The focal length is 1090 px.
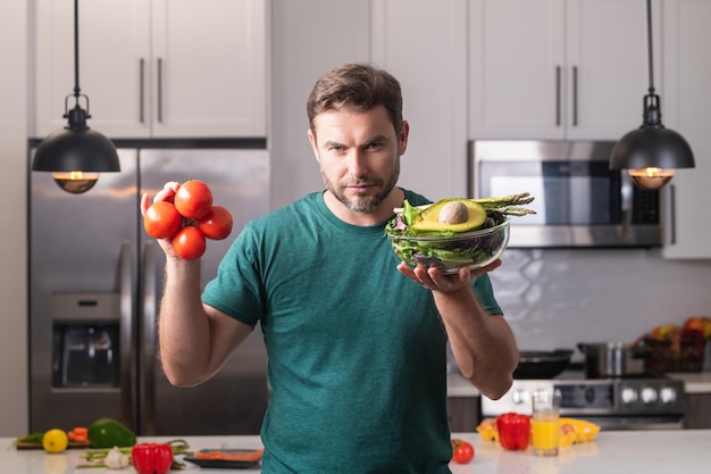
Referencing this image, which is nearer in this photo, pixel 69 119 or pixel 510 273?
pixel 69 119

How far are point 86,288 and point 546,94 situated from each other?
210cm

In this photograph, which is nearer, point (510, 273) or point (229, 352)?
point (229, 352)

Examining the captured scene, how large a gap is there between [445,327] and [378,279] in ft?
0.61

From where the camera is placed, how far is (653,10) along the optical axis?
15.5 ft

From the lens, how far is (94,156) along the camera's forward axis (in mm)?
3068

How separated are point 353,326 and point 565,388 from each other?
102 inches

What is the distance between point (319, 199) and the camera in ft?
7.17

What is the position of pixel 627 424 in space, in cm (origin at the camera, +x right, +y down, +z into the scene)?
(111, 76, 443)

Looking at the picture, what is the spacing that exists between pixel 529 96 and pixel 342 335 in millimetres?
2880

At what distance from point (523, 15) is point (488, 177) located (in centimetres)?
72

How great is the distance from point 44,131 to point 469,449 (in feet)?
7.70

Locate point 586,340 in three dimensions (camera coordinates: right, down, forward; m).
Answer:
(1.08, 0.48, 5.07)

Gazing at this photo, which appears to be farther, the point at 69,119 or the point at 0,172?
the point at 0,172

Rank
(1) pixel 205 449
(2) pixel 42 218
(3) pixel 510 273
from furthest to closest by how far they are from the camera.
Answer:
(3) pixel 510 273 → (2) pixel 42 218 → (1) pixel 205 449

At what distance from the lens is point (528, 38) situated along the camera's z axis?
15.4 ft

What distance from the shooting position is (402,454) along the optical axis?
2.02m

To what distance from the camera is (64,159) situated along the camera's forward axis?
305 centimetres

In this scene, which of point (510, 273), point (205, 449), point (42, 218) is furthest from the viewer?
point (510, 273)

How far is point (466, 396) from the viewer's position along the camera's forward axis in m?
4.39

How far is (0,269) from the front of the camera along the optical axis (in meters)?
4.39

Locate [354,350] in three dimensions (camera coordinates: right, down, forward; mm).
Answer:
(-1, 212, 2031)

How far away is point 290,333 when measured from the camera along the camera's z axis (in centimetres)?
207
